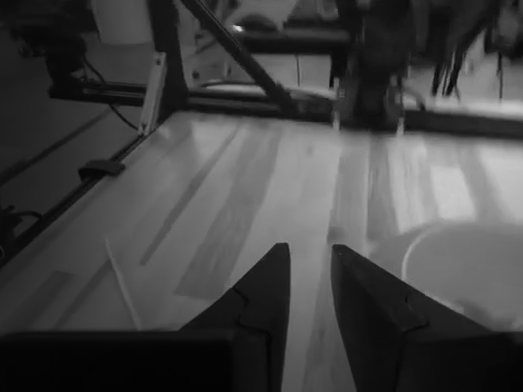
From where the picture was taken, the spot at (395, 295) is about 70 millimetres away.
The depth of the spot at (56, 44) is 679 millimetres.
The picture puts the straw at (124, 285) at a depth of 342 millimetres.
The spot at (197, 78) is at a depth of 726 millimetres.
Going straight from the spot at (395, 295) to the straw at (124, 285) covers 321 millimetres.
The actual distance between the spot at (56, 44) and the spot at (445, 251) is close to 743 millimetres.
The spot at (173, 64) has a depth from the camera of 653 millimetres.
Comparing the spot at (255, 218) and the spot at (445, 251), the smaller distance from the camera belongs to the spot at (445, 251).
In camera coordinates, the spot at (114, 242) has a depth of 396 millimetres.
